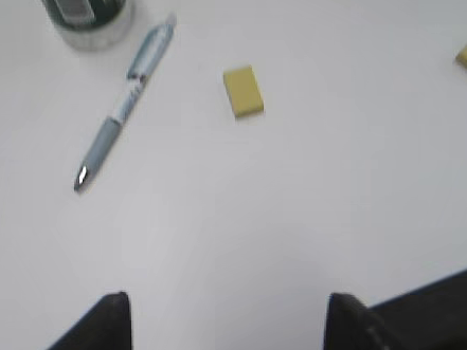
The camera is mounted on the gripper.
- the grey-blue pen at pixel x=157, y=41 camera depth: 0.384 meters
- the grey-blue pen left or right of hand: Left
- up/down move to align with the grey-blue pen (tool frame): Up 0.038 meters
